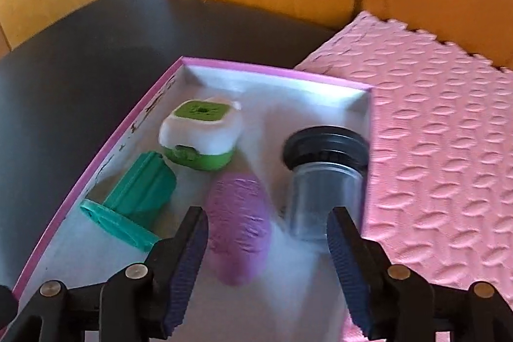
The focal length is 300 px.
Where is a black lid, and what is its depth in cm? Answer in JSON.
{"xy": [325, 147], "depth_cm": 17.4}
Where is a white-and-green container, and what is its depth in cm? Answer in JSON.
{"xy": [202, 134], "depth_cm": 18.7}
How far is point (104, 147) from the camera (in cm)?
20.6
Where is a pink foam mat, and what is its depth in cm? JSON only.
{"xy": [495, 159], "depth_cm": 22.2}
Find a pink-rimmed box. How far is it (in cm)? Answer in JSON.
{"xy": [274, 79], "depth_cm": 26.9}
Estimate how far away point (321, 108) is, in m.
0.267
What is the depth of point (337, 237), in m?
0.102
